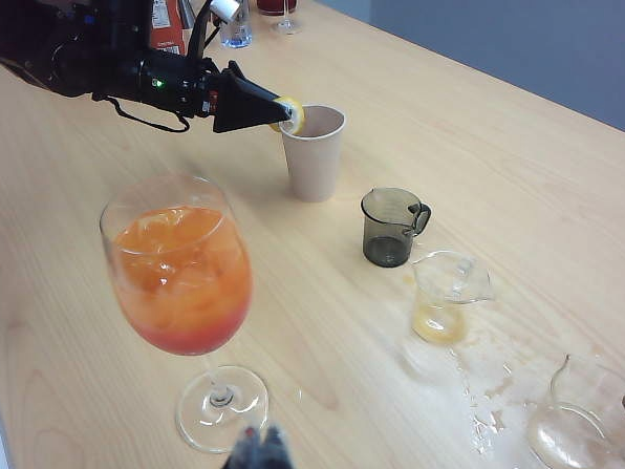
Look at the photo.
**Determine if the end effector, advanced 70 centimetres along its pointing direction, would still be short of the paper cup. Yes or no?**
No

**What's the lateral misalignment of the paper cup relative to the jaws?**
Right: 0.5 centimetres

